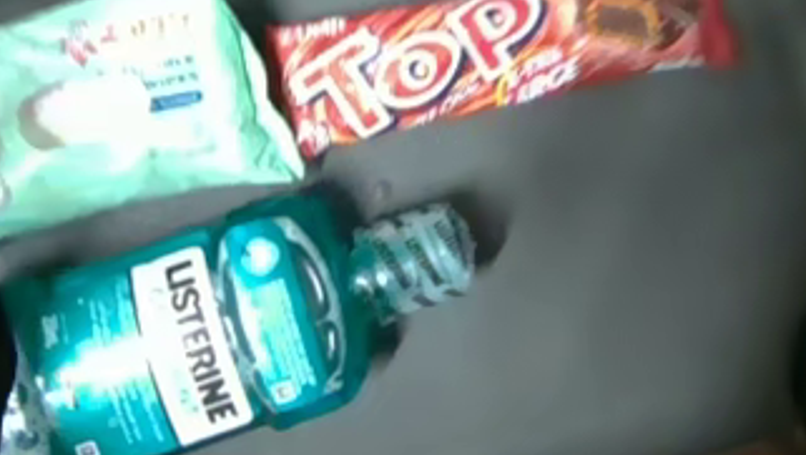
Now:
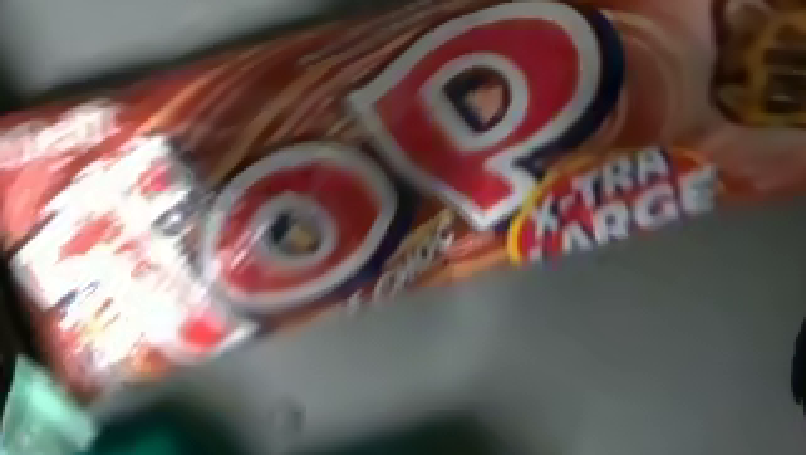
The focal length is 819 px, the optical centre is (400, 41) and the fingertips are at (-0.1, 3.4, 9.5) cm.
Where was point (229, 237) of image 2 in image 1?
[391, 70]
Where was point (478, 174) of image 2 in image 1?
[491, 52]
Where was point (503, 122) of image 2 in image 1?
[503, 26]
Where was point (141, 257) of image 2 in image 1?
[348, 81]
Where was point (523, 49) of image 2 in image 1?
[513, 0]
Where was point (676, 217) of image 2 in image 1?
[563, 83]
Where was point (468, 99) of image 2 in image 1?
[492, 17]
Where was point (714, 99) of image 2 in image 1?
[576, 25]
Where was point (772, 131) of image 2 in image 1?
[597, 41]
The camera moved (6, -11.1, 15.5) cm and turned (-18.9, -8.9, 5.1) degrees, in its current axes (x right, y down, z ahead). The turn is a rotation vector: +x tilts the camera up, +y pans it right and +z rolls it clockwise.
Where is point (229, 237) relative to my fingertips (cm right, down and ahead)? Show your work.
Match in image 1: (391, 70)
Lens distortion: small
Without the rotation = (391, 70) rotated by (18.9, 8.9, -5.1) degrees = (513, -214)
Shift in y = -214 - 237 = -451 px
Pixels from centre = -214 - 41 = -255 px
Depth = (focal length × move down - pixels from centre × move ahead) / shift = (819 × (-11.1) - (-255) × 15.5) / (-451) = (-9090.9 - (-3952.5)) / (-451) = -5138.4 / (-451) = 11.4 cm
Right of the camera = (x - centre x) × depth / focal length = (229 - 400) × 11.4 / 819 = -2.4 cm
Down from the camera = (y - centre y) × depth / focal length = (237 - 41) × 11.4 / 819 = 2.7 cm
From the fingertips = (right, down, depth) - fingertips = (-2.4, 2.7, 11.4) - (-0.1, 3.4, 9.5) = (-2.3, -0.7, 1.9) cm
Between the fingers? no
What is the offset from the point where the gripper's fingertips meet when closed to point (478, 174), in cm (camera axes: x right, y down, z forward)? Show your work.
Match in image 1: (491, 52)
Lens distortion: small
Without the rotation = (491, 52) rotated by (18.9, 8.9, -5.1) degrees = (621, -247)
Shift in y = -247 - 174 = -421 px
Pixels from centre = -247 - 41 = -288 px
Depth = (focal length × move down - pixels from centre × move ahead) / shift = (819 × (-11.1) - (-288) × 15.5) / (-421) = (-9090.9 - (-4464)) / (-421) = -4626.9 / (-421) = 11.0 cm
Right of the camera = (x - centre x) × depth / focal length = (478 - 400) × 11.0 / 819 = 1.0 cm
Down from the camera = (y - centre y) × depth / focal length = (174 - 41) × 11.0 / 819 = 1.8 cm
From the fingertips = (right, down, depth) - fingertips = (1.0, 1.8, 11.0) - (-0.1, 3.4, 9.5) = (1.1, -1.6, 1.5) cm
Between the fingers? no
